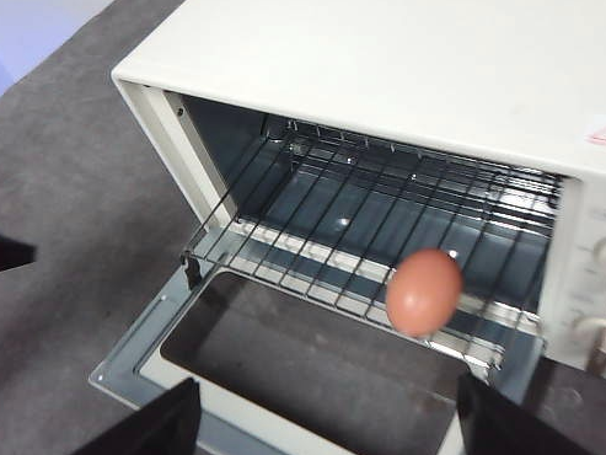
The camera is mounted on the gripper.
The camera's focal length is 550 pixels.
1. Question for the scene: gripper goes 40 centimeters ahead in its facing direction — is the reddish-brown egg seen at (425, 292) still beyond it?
no
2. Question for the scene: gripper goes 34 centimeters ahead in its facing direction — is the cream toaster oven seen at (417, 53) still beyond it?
no
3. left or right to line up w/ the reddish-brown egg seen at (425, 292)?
right
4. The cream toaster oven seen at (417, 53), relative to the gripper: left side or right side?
right
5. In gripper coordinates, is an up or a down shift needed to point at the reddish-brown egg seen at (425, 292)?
down
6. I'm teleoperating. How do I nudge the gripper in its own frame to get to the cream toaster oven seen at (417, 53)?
right by 4.8 centimeters / up by 6.8 centimeters / forward by 22.0 centimeters
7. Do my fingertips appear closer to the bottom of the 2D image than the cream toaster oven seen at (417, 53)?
yes
